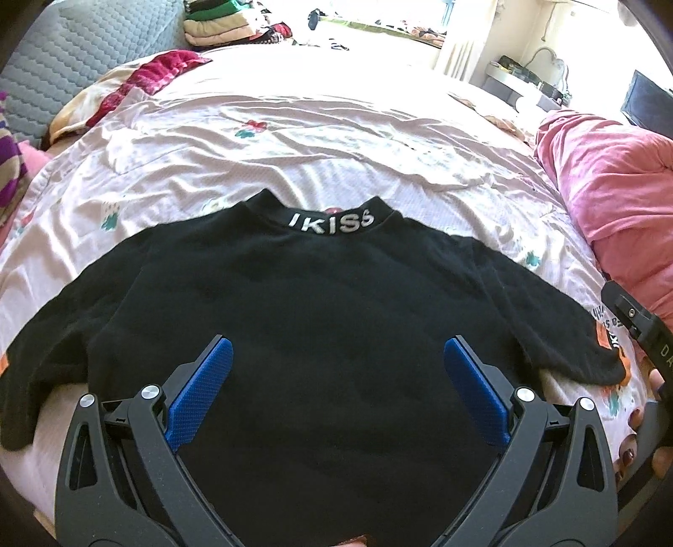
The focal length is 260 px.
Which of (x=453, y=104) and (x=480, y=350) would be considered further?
(x=453, y=104)

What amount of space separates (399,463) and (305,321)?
135 mm

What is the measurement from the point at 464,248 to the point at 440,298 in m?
0.082

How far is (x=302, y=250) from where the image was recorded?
246 millimetres

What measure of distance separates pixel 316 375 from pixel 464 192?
346mm

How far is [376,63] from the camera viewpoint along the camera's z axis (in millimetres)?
963

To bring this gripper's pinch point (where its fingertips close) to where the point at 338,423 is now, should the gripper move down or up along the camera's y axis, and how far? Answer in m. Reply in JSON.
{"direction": "down", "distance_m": 0.074}

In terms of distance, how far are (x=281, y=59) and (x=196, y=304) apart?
108.3 centimetres

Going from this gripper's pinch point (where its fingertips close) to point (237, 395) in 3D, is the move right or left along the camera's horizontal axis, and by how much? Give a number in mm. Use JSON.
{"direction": "left", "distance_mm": 70}

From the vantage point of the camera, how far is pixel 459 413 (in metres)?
0.169

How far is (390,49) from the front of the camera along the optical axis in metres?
1.868

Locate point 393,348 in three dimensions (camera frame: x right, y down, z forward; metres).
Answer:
(0.046, 0.065, 0.201)

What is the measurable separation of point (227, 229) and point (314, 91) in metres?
0.508

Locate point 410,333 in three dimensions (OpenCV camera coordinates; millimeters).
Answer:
(63, 56, 210)

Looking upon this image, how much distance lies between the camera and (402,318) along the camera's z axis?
21.8 centimetres

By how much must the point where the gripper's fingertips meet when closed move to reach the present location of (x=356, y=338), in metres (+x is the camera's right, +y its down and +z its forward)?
(0.017, 0.021, 0.072)

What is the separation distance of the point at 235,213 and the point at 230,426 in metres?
0.197

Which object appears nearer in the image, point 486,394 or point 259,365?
point 486,394

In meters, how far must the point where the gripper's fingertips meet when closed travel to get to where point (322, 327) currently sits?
0.074

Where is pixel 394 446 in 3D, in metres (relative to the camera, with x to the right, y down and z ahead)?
(0.042, 0.128, 0.151)

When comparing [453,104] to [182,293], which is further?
[453,104]

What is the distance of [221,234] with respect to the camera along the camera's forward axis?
0.237m

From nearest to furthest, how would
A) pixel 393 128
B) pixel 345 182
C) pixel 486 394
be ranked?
pixel 486 394 → pixel 345 182 → pixel 393 128

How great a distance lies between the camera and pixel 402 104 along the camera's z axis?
58.2 centimetres

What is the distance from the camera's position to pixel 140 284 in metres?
0.184

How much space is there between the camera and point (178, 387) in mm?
72

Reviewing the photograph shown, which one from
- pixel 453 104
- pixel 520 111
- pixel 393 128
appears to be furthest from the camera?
pixel 520 111
